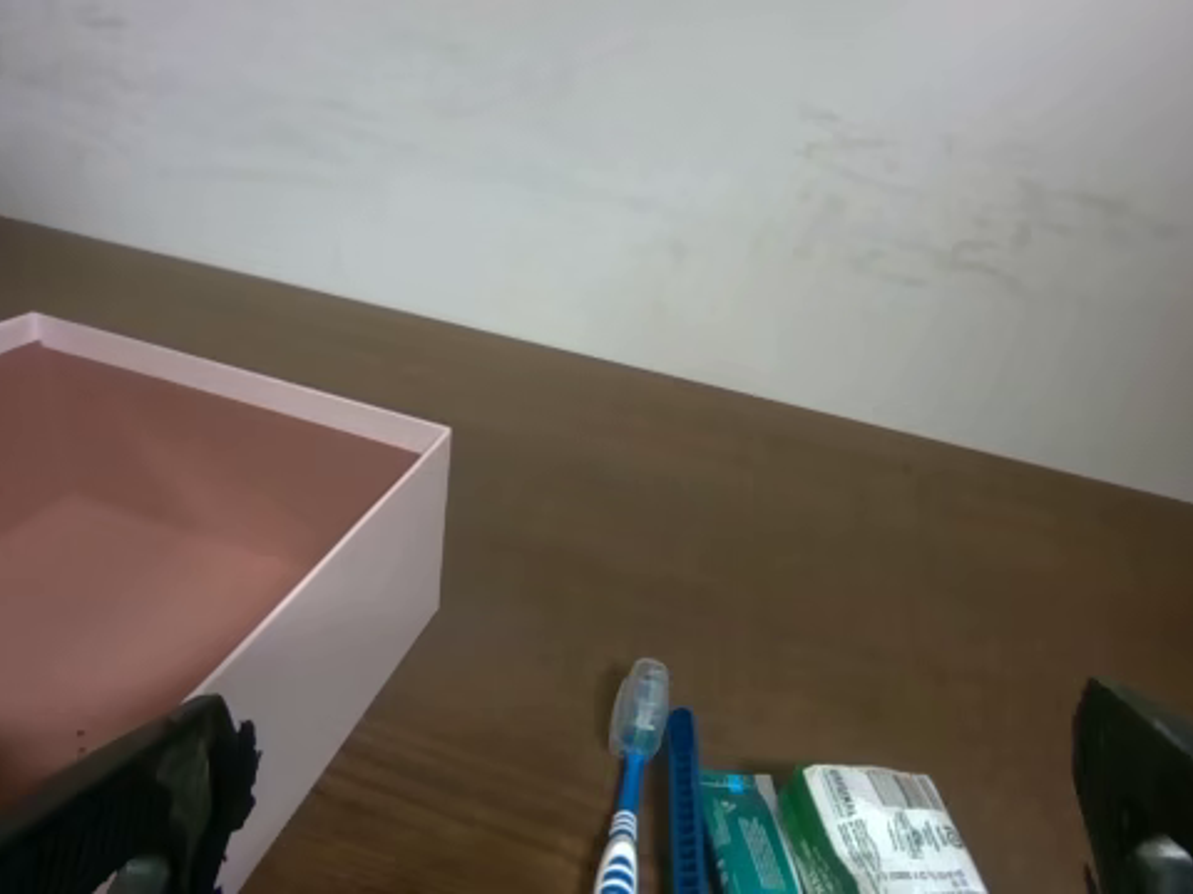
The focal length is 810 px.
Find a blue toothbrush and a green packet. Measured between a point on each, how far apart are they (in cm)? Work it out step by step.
Blue toothbrush: pixel (642, 694), depth ≈ 31.2 cm
Green packet: pixel (736, 795), depth ≈ 29.3 cm
Difference across the image ≈ 4.6 cm
Depth difference = 31.2 - 29.3 = 1.9 cm
Distance = sqrt(difference across the image^2 + depth difference^2) = sqrt(4.6^2 + 1.9^2) = 5.0 cm
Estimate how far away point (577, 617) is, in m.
0.378
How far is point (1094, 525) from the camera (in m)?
0.544
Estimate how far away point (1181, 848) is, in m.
0.075
